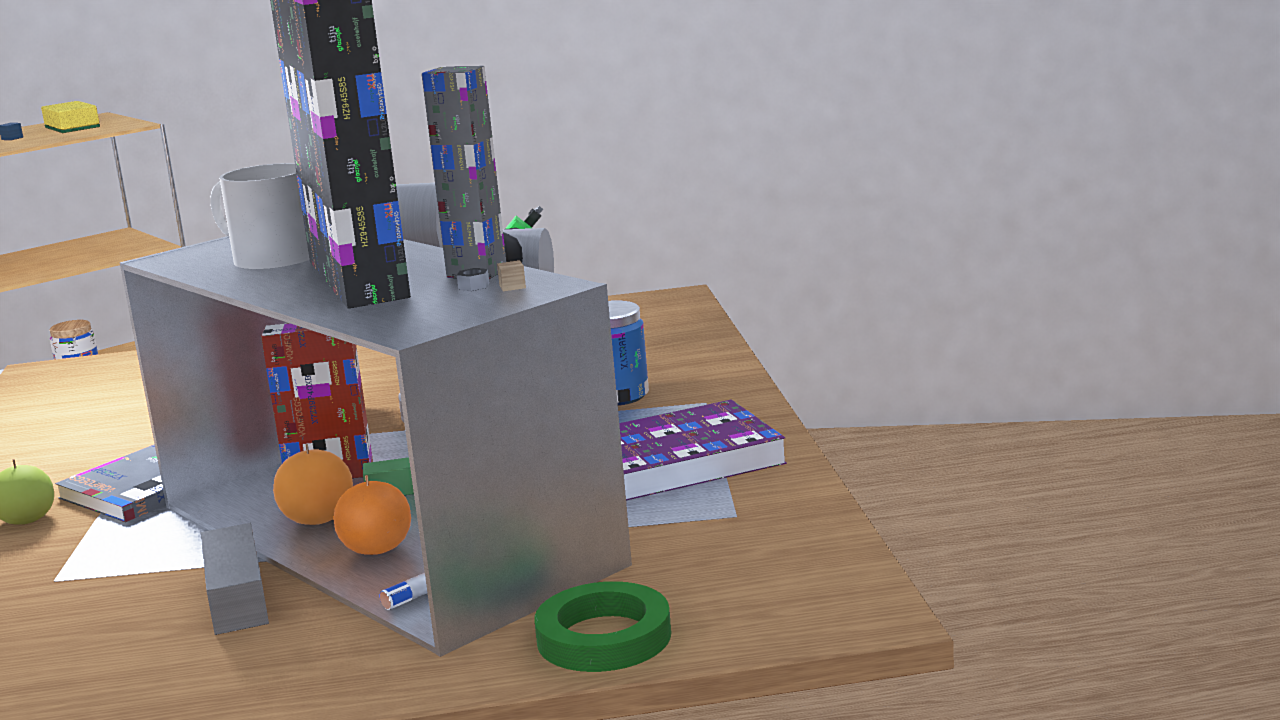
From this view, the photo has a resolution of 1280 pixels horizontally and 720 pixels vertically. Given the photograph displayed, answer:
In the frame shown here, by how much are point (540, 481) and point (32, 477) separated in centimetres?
62.8

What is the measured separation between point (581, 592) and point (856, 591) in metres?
0.24

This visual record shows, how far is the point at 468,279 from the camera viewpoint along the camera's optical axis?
137.9cm

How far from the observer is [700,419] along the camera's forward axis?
1.72 m

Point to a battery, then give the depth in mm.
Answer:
(403, 592), 1392 mm

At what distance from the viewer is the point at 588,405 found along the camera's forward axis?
4.525 feet

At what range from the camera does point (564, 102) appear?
4113 millimetres

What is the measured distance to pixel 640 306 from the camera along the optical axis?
226.0 centimetres

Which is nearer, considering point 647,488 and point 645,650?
point 645,650

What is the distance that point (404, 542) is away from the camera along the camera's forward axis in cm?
152.7

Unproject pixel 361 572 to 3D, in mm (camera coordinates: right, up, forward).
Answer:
(-263, -201, 1470)

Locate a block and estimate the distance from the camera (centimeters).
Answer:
(233, 579), 139.1 centimeters

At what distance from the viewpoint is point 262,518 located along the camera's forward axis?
1.61m

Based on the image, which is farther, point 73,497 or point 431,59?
point 431,59

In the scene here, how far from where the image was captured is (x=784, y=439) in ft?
5.66

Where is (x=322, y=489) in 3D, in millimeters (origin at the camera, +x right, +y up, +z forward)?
(-316, -129, 1549)

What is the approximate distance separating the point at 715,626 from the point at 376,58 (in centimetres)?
56.0

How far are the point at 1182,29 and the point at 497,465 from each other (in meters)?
3.08

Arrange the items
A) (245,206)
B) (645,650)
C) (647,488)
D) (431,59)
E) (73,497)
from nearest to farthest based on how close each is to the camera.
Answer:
1. (645,650)
2. (245,206)
3. (647,488)
4. (73,497)
5. (431,59)
